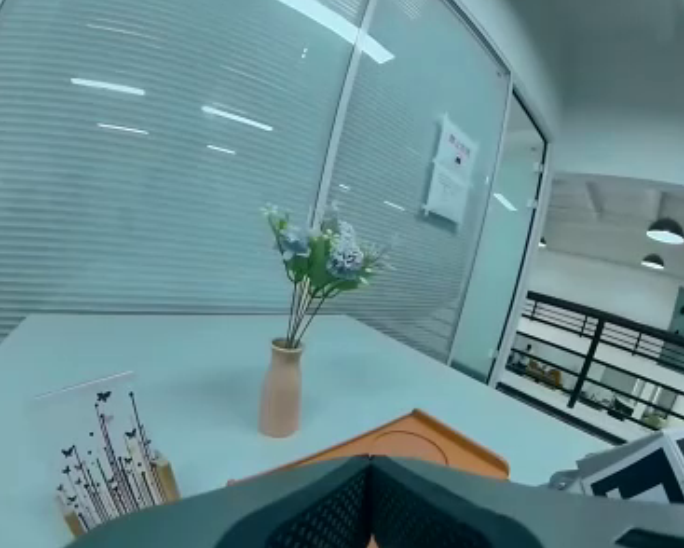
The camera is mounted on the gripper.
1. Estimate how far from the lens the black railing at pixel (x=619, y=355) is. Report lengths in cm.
188.6 centimetres
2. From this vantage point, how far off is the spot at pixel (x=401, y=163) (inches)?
46.0 inches
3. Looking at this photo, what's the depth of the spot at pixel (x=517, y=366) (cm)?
262.8 centimetres
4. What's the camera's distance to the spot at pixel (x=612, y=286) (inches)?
94.8 inches
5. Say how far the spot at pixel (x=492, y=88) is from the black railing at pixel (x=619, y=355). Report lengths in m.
2.649 metres
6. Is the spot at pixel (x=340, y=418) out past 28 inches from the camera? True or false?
False
